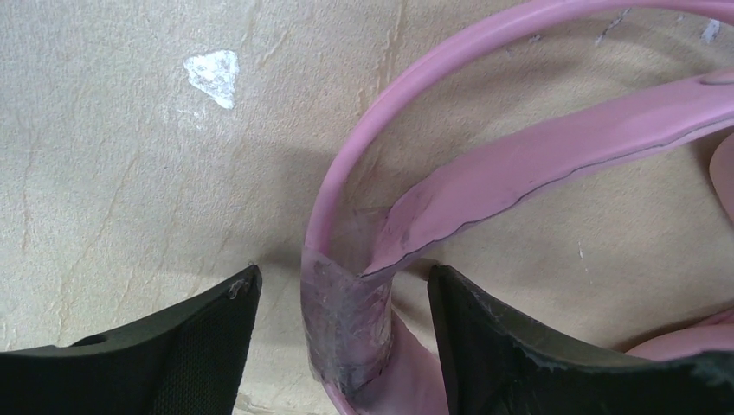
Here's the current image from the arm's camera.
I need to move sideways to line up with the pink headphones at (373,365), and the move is 0.3 in right.
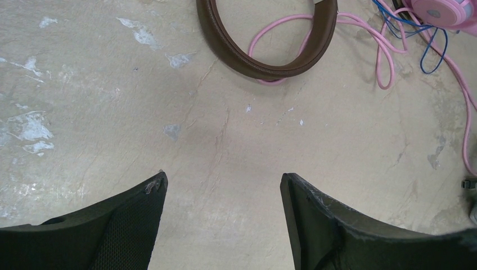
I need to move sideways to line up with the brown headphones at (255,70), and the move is 0.8 in right.
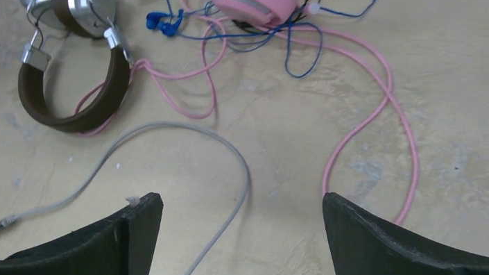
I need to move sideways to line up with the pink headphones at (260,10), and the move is 0.7 in right.
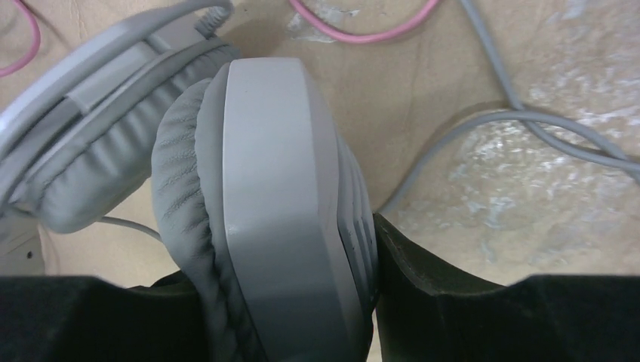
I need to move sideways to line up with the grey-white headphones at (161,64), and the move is 2.4 in left.
